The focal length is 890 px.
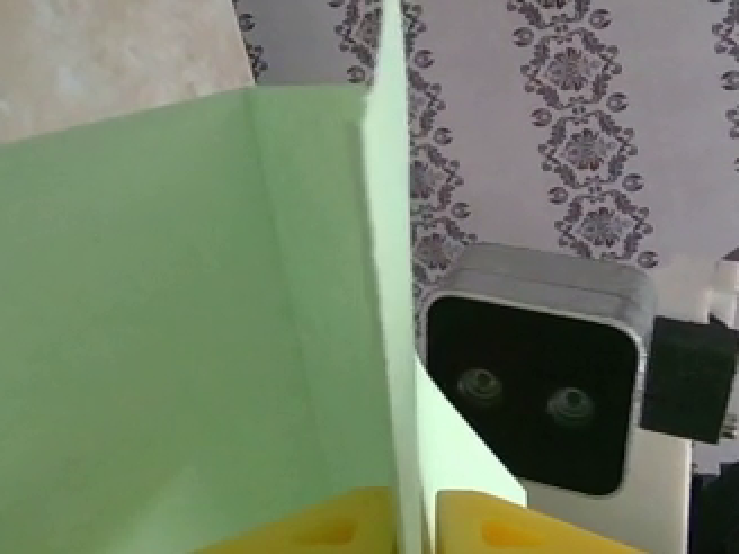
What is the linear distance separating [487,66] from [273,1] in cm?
17.2

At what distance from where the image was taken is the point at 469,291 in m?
0.15

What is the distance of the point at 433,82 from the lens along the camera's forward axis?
2.129 feet

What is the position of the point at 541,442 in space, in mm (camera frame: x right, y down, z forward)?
(33, 31, 168)

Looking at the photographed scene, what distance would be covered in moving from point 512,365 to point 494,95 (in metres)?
0.51

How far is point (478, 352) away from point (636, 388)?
28 mm

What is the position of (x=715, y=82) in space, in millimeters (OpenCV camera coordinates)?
(236, -132, 583)

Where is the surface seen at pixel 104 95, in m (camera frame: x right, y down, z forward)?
(-0.139, -0.096, 0.468)

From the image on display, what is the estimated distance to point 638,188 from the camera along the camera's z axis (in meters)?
0.63

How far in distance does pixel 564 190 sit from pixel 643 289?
50.8 centimetres

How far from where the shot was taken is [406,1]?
633 mm

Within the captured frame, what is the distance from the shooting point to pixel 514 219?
66.8 cm

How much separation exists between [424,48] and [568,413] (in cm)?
51.7

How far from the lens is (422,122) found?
0.66 m

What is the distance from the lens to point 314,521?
0.272ft

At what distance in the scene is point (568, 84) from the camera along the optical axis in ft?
2.02

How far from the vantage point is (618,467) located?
6.55 inches
